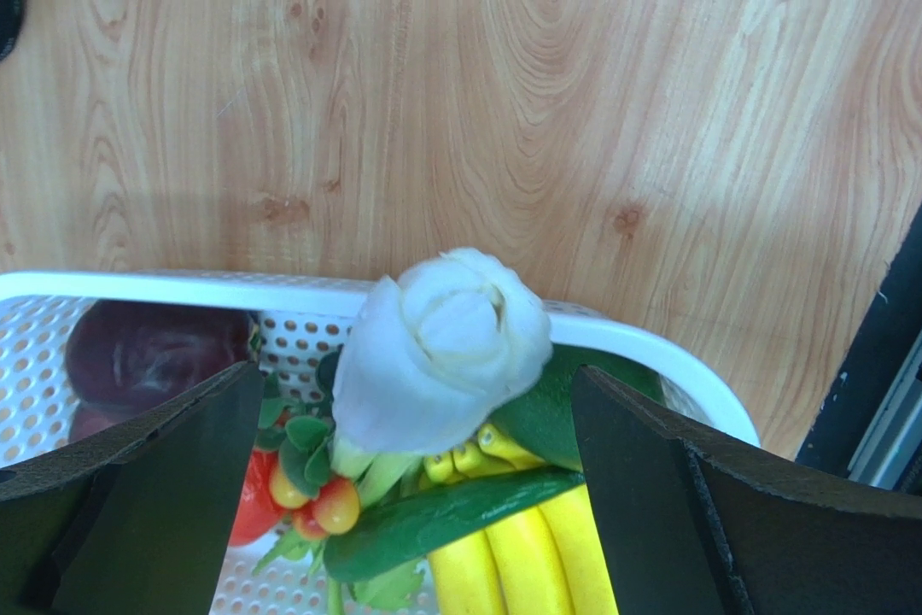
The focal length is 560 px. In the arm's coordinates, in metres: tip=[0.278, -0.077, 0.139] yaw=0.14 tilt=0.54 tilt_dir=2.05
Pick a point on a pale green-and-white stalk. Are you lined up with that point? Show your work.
Pale green-and-white stalk: at (443, 340)
Where the gripper would land: (417, 383)
Error right in the image ≈ 0.007 m
Error up in the image ≈ 0.017 m
Image right, in the arm's axes = (cos(yaw), sin(yaw)) = (cos(0.14), sin(0.14)) = (0.990, 0.140)
Image up, in the arm's axes = (-sin(yaw), cos(yaw)) = (-0.140, 0.990)
Move = error right × image right + error up × image up = 0.007 × (0.990, 0.140) + 0.017 × (-0.140, 0.990) = (0.005, 0.018) m
New position = tip + move = (0.278, -0.077) + (0.005, 0.018) = (0.283, -0.059) m
Length of the move = √(0.005² + 0.018²) = 0.019 m
Lined up (within 0.02 m)? 0.019 < 0.02, so yes
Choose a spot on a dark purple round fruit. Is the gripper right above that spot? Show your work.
Dark purple round fruit: at (154, 353)
Where the gripper would land: (417, 383)
Error right in the image ≈ -0.132 m
Error up in the image ≈ -0.035 m (measured in the arm's xy plane; from this camera angle, the point appears above the landing spot)
Image right, in the arm's axes = (cos(yaw), sin(yaw)) = (cos(0.14), sin(0.14)) = (0.990, 0.140)
Image up, in the arm's axes = (-sin(yaw), cos(yaw)) = (-0.140, 0.990)
Move = error right × image right + error up × image up = -0.132 × (0.990, 0.140) + (-0.035) × (-0.140, 0.990) = (-0.126, -0.053) m
New position = tip + move = (0.278, -0.077) + (-0.126, -0.053) = (0.152, -0.130) m
Length of the move = √((-0.126)² + (-0.053)²) = 0.137 m
Lined up (within 0.02 m)? 0.137 ≥ 0.02, so no
